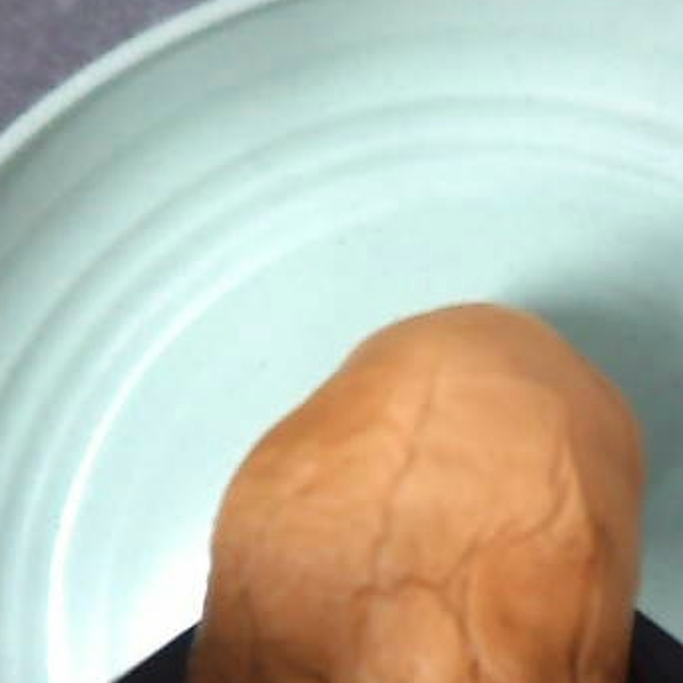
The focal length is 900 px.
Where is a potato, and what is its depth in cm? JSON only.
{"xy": [409, 664], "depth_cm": 8.0}
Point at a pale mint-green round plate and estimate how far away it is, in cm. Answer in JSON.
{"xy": [652, 152], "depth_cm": 13.7}
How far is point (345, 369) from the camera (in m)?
0.100
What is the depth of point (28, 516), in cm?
14.3
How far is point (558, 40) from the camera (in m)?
0.132
